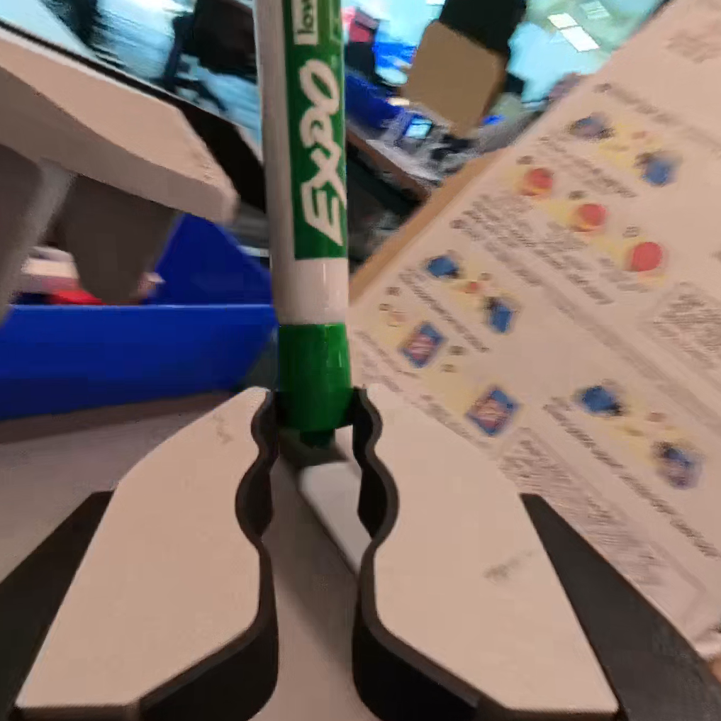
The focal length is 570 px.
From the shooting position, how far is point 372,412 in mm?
116

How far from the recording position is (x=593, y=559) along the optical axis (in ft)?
0.27

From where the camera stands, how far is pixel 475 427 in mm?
355

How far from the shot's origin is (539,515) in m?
0.09

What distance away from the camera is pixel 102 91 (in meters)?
0.10

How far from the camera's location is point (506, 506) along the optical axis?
9.2 cm

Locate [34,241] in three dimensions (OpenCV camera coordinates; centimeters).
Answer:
(-6.7, -2.3, 11.4)

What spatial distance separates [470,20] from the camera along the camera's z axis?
5.988 feet

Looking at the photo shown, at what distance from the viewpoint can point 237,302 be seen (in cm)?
53.0

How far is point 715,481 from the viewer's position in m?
0.31
